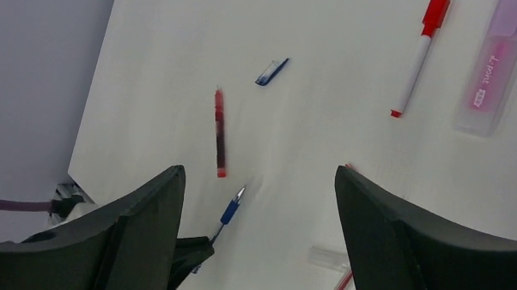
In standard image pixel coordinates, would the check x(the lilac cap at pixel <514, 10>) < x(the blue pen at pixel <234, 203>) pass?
No
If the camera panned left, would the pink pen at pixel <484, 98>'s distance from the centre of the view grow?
Yes
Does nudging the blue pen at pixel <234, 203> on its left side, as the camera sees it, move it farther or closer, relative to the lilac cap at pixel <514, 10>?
Closer
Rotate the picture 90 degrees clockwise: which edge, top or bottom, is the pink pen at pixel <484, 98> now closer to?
Bottom
